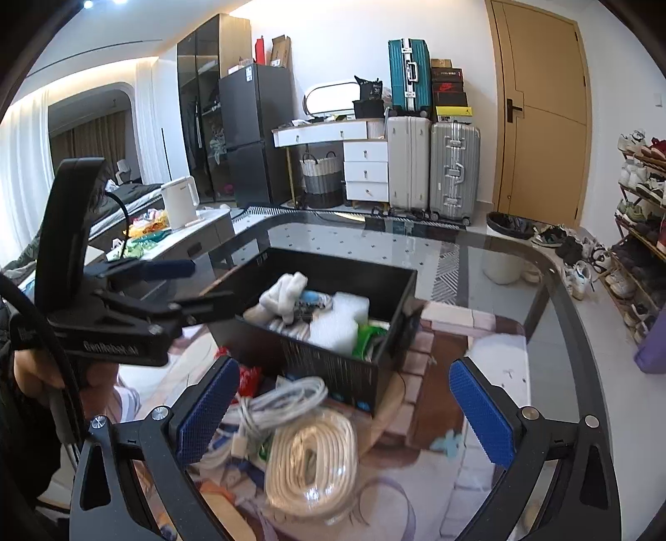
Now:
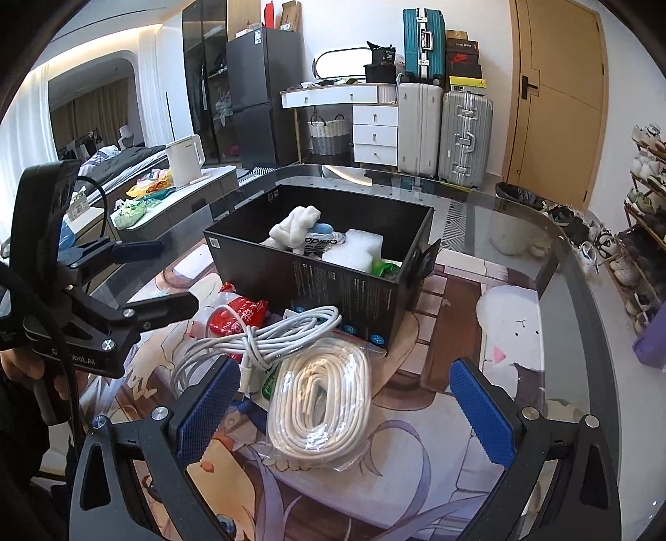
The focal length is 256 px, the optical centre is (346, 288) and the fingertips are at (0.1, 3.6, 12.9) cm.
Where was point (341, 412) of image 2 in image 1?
[330, 474]
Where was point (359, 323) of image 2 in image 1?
[346, 392]
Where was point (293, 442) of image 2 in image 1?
[288, 500]
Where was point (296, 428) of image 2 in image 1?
[291, 488]
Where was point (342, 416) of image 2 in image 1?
[331, 478]
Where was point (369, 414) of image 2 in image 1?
[356, 474]
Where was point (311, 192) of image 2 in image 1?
[298, 255]
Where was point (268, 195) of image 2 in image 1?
[257, 259]
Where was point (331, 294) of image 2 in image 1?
[318, 368]
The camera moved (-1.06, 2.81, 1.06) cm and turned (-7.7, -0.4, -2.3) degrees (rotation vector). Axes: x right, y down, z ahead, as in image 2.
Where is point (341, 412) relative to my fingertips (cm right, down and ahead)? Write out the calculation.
In image 1: (330, 474)
Lens distortion: too large to triangulate
Depth by eye ~ 13.2 cm
Right of the camera ~ -0.3 cm
Down from the camera ~ 7.0 cm
From the fingertips = (right, down, depth) - fingertips = (-0.3, 7.0, 13.2) - (0.1, 3.6, 12.9) = (-0.4, 3.4, 0.3) cm
Between the fingers? no
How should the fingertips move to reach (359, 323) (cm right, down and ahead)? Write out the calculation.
In image 1: (346, 392)
Lens distortion: too large to triangulate
Depth by eye ~ 17.6 cm
Right of the camera = (x - centre x) * depth / focal length = (359 - 346) * 17.6 / 256 = 0.9 cm
Down from the camera = (y - centre y) * depth / focal length = (323 - 288) * 17.6 / 256 = 2.4 cm
From the fingertips = (right, down, depth) - fingertips = (0.9, 2.4, 17.6) - (0.1, 3.6, 12.9) = (0.8, -1.2, 4.7) cm
Between the fingers? no
